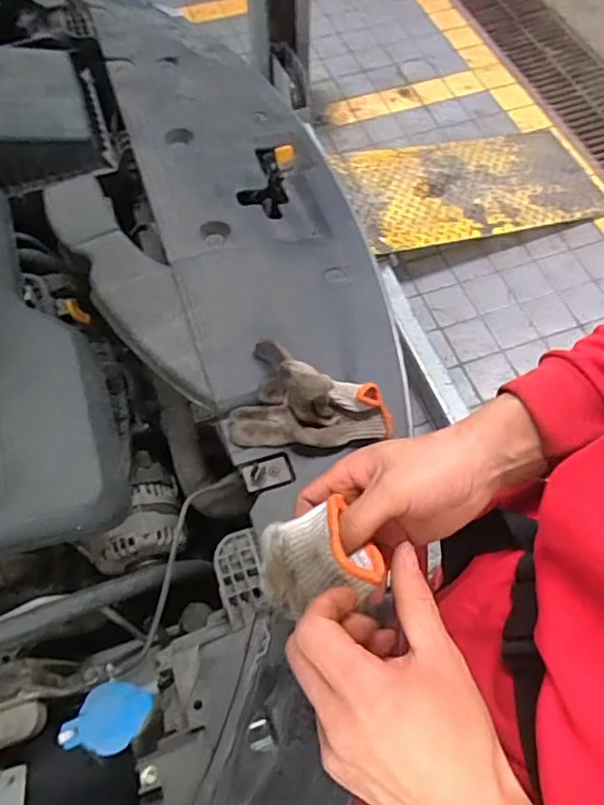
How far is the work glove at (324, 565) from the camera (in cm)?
38.8
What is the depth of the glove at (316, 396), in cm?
60.2
